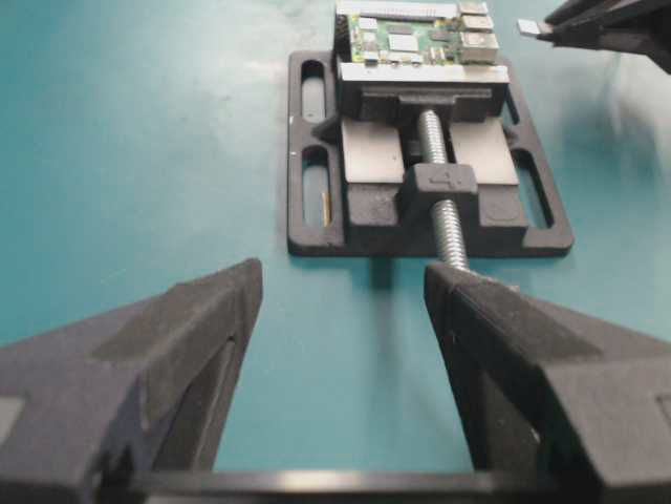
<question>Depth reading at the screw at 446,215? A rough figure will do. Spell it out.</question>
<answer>thirteen inches</answer>
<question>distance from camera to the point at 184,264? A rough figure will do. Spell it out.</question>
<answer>fifteen inches</answer>
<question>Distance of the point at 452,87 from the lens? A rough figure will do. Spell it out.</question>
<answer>sixteen inches</answer>
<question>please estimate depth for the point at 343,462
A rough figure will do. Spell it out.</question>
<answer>twelve inches</answer>
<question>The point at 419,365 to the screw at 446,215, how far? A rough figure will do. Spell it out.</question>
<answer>three inches</answer>
